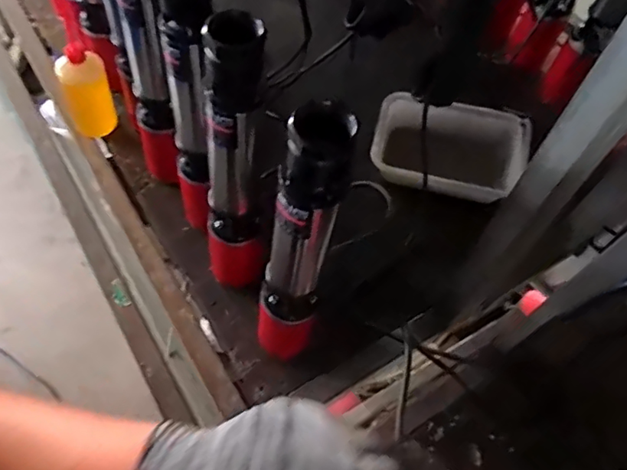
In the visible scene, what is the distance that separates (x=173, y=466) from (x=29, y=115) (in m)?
0.901

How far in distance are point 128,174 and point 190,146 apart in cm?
28.2

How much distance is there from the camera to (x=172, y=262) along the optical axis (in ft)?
2.766

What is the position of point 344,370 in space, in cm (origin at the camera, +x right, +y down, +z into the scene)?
(4.3, 19.5, 77.5)

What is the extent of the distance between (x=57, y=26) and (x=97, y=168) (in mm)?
369

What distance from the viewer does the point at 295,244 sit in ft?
1.791

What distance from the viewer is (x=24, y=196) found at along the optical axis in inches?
70.63

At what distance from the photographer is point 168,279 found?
81.9 cm

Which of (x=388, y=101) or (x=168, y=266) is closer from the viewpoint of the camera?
(x=168, y=266)

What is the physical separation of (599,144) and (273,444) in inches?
15.29

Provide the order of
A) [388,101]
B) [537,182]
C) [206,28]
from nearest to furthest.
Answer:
[206,28] < [537,182] < [388,101]

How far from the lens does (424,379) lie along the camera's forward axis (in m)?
0.765

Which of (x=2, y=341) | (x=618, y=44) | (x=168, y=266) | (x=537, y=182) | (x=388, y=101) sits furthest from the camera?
(x=2, y=341)

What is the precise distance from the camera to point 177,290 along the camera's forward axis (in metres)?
0.804

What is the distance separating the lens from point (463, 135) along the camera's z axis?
1001mm

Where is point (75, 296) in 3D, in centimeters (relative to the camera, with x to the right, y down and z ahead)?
(-73.8, 19.0, 160.0)

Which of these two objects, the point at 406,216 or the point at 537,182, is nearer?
the point at 537,182

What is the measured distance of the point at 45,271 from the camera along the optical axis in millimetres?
1605

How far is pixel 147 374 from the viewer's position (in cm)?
75.5

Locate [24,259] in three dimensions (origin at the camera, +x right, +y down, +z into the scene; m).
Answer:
(-0.946, 0.081, 1.677)

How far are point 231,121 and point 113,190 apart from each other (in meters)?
0.451

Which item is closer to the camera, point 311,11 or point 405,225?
point 405,225

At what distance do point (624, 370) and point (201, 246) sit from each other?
2.172 ft
